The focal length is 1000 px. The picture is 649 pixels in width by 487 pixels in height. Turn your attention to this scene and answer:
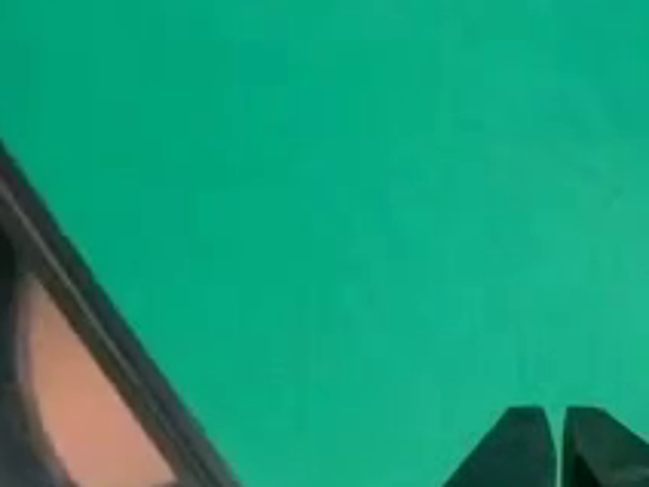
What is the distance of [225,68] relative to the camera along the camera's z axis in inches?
11.13

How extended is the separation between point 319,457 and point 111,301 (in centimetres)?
8.1

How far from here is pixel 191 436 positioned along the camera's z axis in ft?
1.057

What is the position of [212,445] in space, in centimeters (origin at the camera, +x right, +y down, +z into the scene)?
(-3.4, 6.4, 32.0)

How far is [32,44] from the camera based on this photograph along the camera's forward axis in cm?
30.9

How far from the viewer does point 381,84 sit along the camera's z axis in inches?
10.37

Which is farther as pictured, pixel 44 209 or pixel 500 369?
pixel 44 209

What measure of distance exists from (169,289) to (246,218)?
0.036 m

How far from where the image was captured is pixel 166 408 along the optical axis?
324mm

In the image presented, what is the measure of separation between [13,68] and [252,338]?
0.106 m

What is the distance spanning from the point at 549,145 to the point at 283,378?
0.108 meters

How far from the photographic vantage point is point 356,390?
29.1cm

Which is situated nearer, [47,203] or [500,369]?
[500,369]

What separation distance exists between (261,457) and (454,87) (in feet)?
0.430

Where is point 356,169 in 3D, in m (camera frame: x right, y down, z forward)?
(0.009, -0.019, 0.273)

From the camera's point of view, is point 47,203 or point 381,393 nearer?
point 381,393

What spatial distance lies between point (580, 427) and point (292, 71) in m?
0.191

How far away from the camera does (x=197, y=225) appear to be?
0.300 meters

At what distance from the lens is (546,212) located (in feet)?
0.830

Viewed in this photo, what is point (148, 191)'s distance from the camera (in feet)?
0.999

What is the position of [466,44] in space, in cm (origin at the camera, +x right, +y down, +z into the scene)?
(3.6, -4.9, 25.0)
